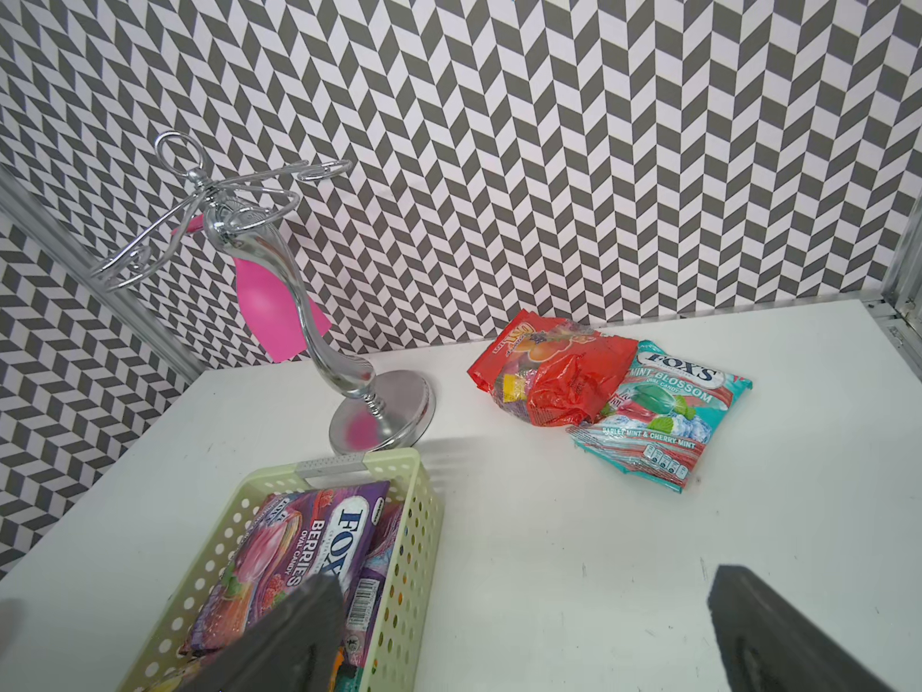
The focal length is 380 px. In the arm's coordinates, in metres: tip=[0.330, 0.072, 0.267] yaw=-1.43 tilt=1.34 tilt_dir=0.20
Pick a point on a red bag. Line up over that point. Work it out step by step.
Red bag: at (555, 378)
Going straight down, the gripper lands: below the image
Gap right in the image ~ 0.012 m
Gap up in the image ~ 0.278 m
Image right, in the arm's axes = (cos(yaw), sin(yaw)) = (cos(-1.43), sin(-1.43)) = (0.140, -0.990)
Image up, in the arm's axes = (-sin(yaw), cos(yaw)) = (0.990, 0.140)
Move = gap right * image right + gap up * image up = 0.012 * (0.140, -0.990) + 0.278 * (0.990, 0.140) = (0.277, 0.027) m
Goal = tip + move = (0.330, 0.072) + (0.277, 0.027) = (0.607, 0.099) m
Distance to move = sqrt(0.277**2 + 0.027**2) = 0.278 m
Lined up to begin with (within 0.02 m)? 0.278 >= 0.02, so no
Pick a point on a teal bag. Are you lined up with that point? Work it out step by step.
Teal bag: at (663, 407)
Going straight down, the gripper lands: below the image
Gap right in the image ~ 0.117 m
Gap up in the image ~ 0.240 m
Image right, in the arm's axes = (cos(yaw), sin(yaw)) = (cos(-1.43), sin(-1.43)) = (0.140, -0.990)
Image up, in the arm's axes = (-sin(yaw), cos(yaw)) = (0.990, 0.140)
Move = gap right * image right + gap up * image up = 0.117 * (0.140, -0.990) + 0.240 * (0.990, 0.140) = (0.254, -0.082) m
Goal = tip + move = (0.330, 0.072) + (0.254, -0.082) = (0.584, -0.010) m
Distance to move = sqrt(0.254**2 + (-0.082)**2) = 0.267 m
Lined up (within 0.02 m)? 0.267 >= 0.02, so no
